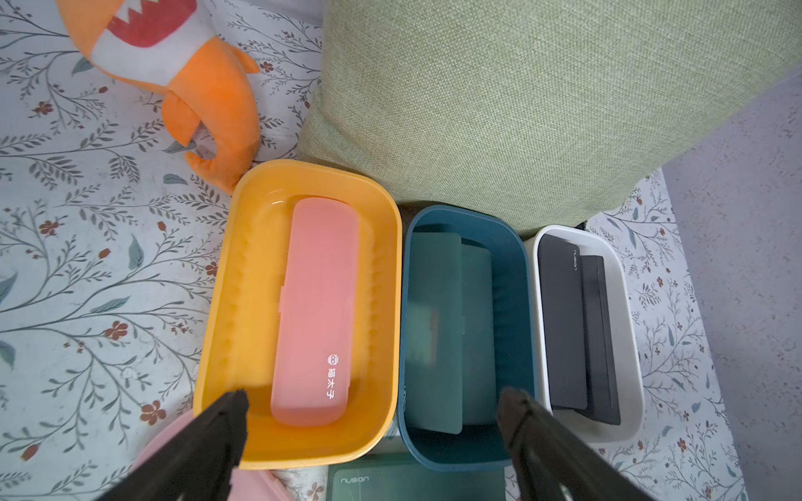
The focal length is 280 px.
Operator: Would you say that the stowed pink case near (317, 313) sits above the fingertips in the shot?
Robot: yep
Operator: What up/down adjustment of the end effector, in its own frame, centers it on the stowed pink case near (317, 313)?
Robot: 9.7 cm down
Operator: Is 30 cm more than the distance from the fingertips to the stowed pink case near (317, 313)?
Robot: yep
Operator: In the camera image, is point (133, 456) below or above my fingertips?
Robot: below
